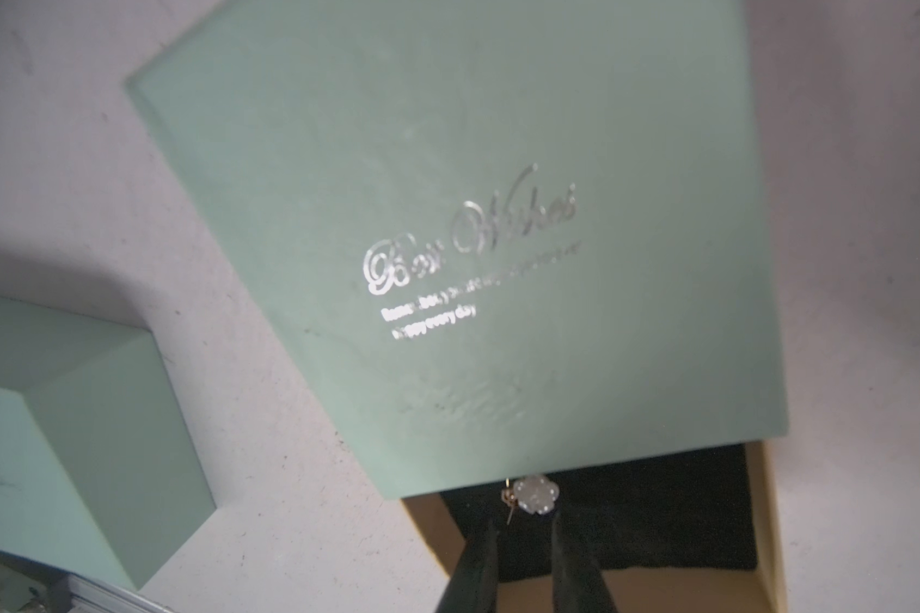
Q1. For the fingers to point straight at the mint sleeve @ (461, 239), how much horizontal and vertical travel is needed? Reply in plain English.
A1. Jog 1.0 cm to the left and 7.1 cm up.

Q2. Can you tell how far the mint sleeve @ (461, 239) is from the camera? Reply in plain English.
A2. 6.6 cm, roughly.

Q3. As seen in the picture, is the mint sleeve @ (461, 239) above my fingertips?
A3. Yes.

